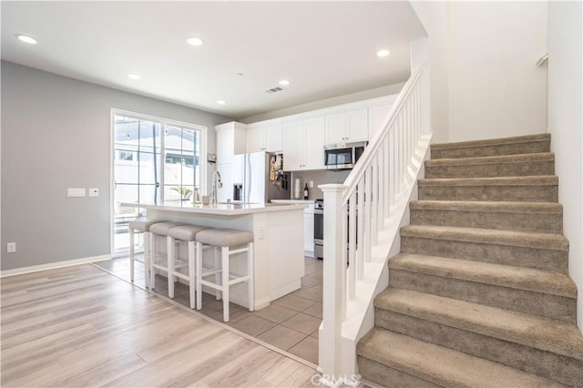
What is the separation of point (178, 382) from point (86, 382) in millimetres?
519

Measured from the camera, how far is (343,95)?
5023 mm

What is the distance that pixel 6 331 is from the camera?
2.23 metres

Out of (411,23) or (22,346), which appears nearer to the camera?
(22,346)

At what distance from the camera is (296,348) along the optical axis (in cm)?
197

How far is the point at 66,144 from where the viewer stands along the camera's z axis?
13.6ft

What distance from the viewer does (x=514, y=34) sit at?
3.45 meters

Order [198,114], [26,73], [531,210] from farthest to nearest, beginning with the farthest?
1. [198,114]
2. [26,73]
3. [531,210]

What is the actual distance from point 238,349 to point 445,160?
2268mm

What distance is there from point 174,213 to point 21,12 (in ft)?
7.50

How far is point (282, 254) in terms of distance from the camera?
2900mm

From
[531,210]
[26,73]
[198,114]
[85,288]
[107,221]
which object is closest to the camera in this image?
[531,210]

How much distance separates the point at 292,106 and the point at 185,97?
196 centimetres

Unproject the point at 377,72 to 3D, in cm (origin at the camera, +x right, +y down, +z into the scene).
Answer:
(119, -168, 406)

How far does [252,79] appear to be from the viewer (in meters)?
4.29

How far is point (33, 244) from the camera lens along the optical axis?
152 inches

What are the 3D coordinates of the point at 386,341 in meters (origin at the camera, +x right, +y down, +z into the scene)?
(0.52, 0.81, 1.61)

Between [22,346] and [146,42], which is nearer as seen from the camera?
[22,346]

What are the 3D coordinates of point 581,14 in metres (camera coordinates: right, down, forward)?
(1.46, -0.90, 1.47)

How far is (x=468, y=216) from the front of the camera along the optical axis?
206 centimetres

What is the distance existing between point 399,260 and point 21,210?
459cm

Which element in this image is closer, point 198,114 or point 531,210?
point 531,210

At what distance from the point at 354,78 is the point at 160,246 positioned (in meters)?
3.52
